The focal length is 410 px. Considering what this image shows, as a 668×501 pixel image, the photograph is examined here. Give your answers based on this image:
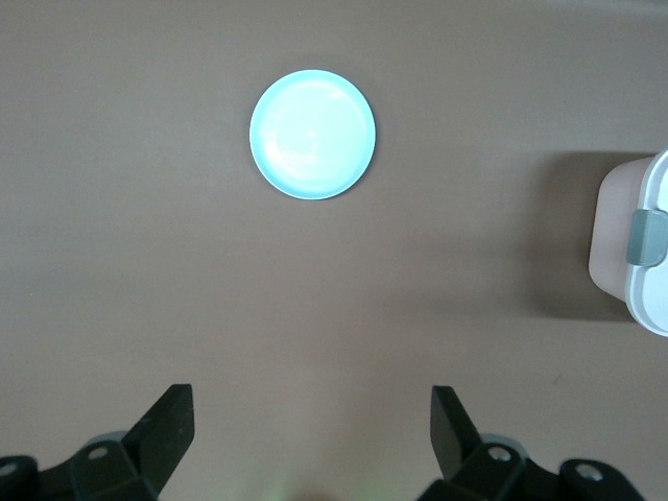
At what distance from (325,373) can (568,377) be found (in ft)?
1.297

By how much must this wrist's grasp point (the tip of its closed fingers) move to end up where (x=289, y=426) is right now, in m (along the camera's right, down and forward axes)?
(-0.071, 0.230, 0.524)

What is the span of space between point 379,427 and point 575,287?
389 millimetres

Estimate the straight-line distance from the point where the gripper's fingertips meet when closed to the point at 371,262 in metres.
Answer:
0.480

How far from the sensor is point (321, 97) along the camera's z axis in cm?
59.3

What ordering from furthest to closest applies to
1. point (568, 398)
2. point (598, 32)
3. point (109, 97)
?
point (568, 398), point (109, 97), point (598, 32)

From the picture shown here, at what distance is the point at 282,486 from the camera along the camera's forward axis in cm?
70.8

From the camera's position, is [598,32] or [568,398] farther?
[568,398]

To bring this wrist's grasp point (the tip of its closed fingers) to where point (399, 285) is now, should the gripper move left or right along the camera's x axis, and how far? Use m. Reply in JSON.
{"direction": "right", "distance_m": 0.108}

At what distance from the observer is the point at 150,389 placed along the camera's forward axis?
27.18 inches

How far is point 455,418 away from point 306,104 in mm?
552

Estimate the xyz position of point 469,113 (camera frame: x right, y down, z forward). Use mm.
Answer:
(195, -209, 595)

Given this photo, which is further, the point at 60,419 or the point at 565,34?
the point at 60,419

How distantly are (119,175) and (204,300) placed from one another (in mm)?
237

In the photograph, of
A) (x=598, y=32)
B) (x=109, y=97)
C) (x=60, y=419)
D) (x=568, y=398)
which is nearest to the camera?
(x=598, y=32)

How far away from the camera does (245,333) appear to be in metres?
0.666

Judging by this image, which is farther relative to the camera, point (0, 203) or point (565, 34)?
point (0, 203)

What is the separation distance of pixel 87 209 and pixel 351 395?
1.724 feet

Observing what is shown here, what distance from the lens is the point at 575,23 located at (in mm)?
569

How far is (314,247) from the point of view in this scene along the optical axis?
0.638m

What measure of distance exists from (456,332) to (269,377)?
316 millimetres

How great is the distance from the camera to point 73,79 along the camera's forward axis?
61.5 centimetres

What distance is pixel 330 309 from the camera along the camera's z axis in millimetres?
652

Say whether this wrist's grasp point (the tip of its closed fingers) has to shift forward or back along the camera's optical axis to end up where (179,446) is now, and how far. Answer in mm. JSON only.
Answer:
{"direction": "back", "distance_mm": 25}

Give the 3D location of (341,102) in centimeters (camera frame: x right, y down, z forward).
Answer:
(0.7, -22.4, 59.3)

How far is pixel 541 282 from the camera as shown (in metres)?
0.629

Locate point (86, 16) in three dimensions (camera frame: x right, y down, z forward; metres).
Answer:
(-0.375, -0.357, 0.600)
